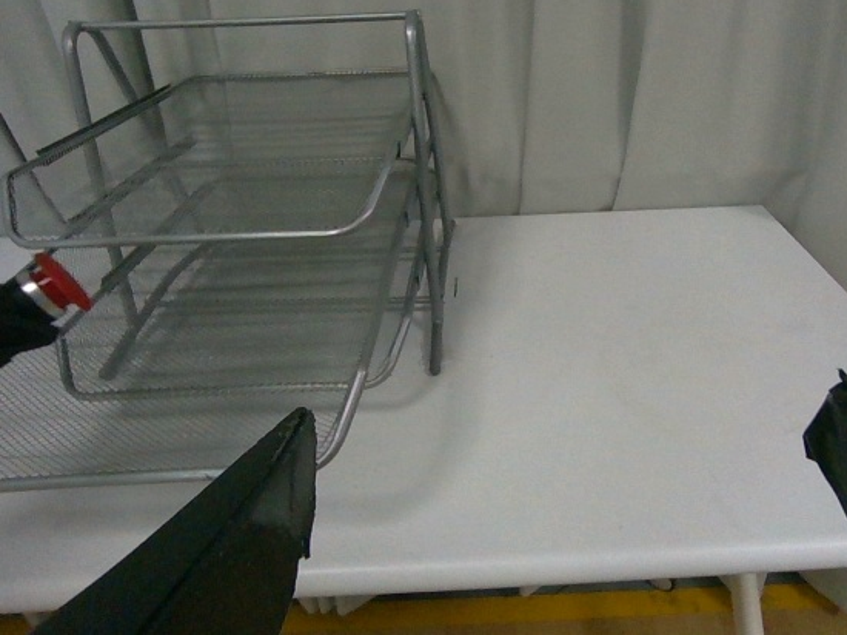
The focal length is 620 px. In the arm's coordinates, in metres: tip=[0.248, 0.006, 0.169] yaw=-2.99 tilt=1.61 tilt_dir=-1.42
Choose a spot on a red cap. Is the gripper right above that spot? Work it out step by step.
Red cap: pixel (60, 282)
Where the gripper would land: below the picture
Gap right in the picture ≈ -0.260 m
Gap up in the picture ≈ 0.229 m
Picture right, in the arm's axes = (cos(yaw), sin(yaw)) = (cos(-2.99), sin(-2.99)) = (-0.989, -0.151)
Picture up, in the arm's axes = (-sin(yaw), cos(yaw)) = (0.151, -0.989)
Move = gap right × picture right + gap up × picture up = -0.260 × (-0.989, -0.151) + 0.229 × (0.151, -0.989) = (0.292, -0.187) m
Target = tip + move = (0.248, 0.006) + (0.292, -0.187) = (0.540, -0.181) m
Length of the move = √(0.292² + (-0.187)²) = 0.347 m
Lined up (within 0.02 m)? 0.347 ≥ 0.02, so no
